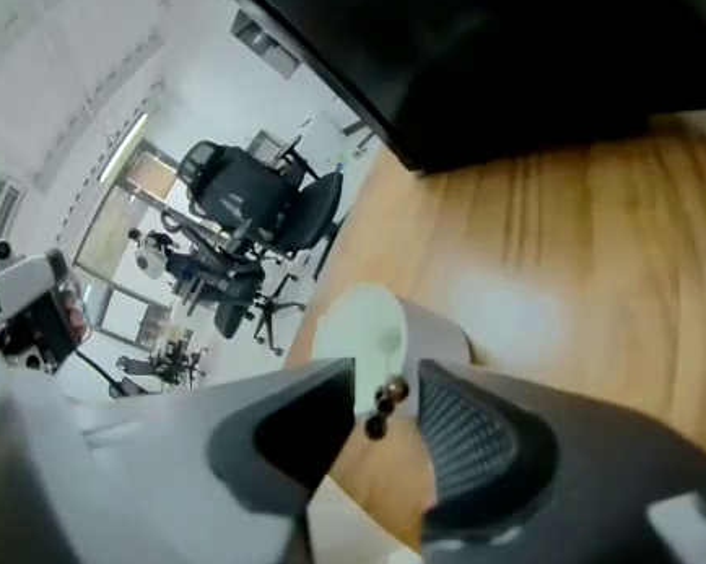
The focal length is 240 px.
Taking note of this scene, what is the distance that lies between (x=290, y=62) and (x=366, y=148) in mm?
1071

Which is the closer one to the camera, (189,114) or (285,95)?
(285,95)

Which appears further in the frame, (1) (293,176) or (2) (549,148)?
(1) (293,176)

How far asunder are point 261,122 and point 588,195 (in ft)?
12.344

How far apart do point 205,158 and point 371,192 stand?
1344 millimetres

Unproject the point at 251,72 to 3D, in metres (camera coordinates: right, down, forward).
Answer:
(-1.209, -2.244, 2.047)

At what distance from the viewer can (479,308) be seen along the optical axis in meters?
0.193

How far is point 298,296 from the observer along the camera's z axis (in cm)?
194.9

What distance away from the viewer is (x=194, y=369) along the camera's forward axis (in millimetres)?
3135

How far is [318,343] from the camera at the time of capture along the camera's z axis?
18.4cm

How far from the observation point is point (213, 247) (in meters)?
1.523

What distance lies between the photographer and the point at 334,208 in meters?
1.237

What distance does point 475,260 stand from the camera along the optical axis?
20.9cm

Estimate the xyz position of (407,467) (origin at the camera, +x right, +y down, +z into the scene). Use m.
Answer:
(0.042, 0.161, 0.187)

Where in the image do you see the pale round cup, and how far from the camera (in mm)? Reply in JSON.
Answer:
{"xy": [357, 322], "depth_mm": 166}

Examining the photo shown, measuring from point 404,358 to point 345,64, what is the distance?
0.260 metres

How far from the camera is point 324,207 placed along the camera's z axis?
1227mm

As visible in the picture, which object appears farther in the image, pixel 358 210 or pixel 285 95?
pixel 285 95
